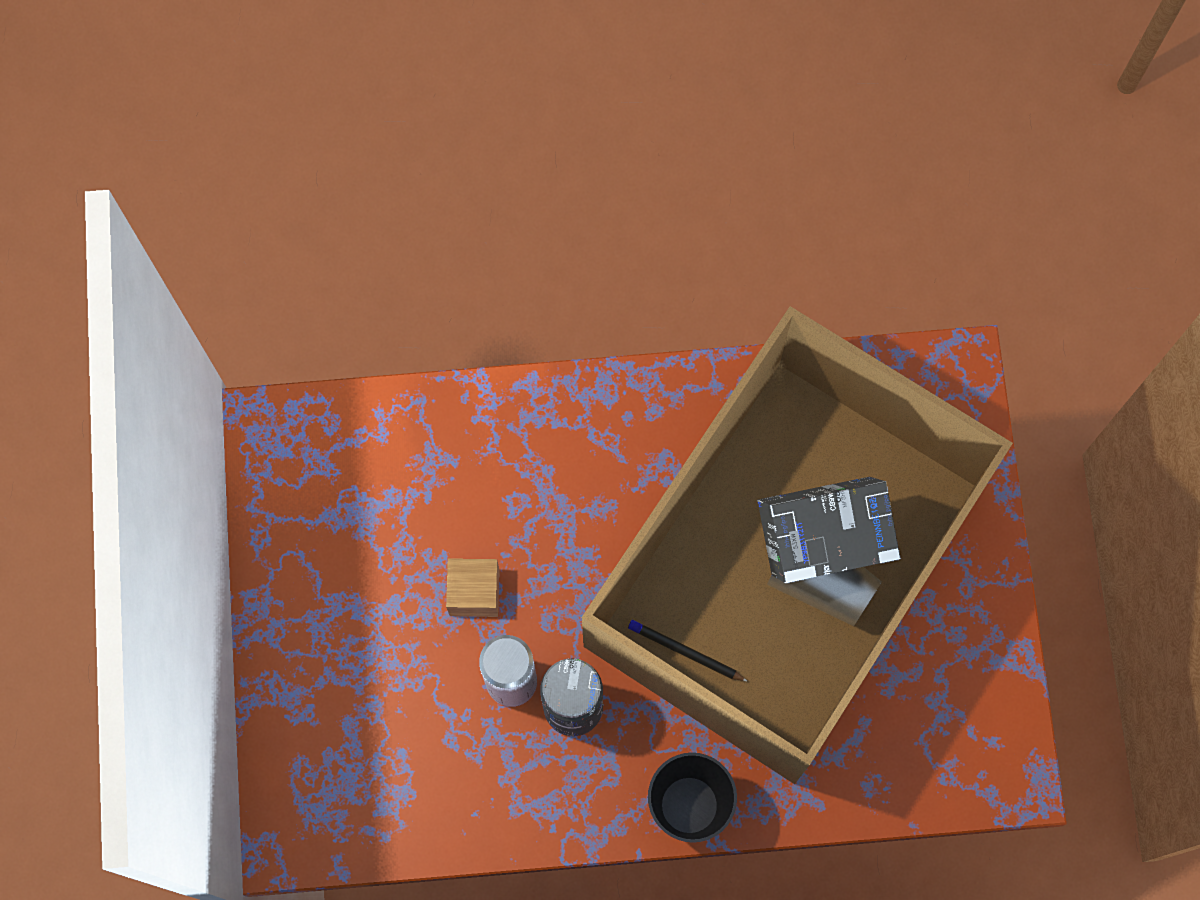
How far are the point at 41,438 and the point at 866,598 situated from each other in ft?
4.392

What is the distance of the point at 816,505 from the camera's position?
214.2 cm

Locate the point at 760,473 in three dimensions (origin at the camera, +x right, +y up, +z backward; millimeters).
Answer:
(171, -25, -2313)

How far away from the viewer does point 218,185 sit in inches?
122.88

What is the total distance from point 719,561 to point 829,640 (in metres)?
0.141

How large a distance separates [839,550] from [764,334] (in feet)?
3.119

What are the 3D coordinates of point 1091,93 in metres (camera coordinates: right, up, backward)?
(0.714, 0.518, -3.154)

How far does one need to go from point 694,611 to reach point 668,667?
0.191m

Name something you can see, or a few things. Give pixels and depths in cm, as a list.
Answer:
- jar (572, 697): 211.5 cm
- pen (685, 650): 225.4 cm

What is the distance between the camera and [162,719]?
1856 mm

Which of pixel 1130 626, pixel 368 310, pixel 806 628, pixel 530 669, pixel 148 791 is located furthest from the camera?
pixel 368 310

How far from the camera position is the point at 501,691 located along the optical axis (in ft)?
7.052

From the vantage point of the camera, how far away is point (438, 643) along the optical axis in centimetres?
227.0

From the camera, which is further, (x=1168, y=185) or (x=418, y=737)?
(x=1168, y=185)

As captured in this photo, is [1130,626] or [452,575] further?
[1130,626]

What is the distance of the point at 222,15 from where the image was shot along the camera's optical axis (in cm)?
319.0

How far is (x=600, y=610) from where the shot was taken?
2.145 metres

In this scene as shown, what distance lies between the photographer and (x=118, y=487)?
1753 millimetres
